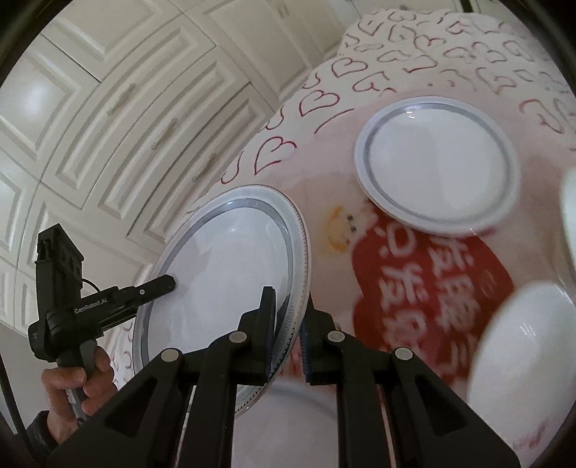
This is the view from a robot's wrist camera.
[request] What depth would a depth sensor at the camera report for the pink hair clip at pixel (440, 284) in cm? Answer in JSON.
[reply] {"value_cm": null}
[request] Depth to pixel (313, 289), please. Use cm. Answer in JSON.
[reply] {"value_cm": 22.6}
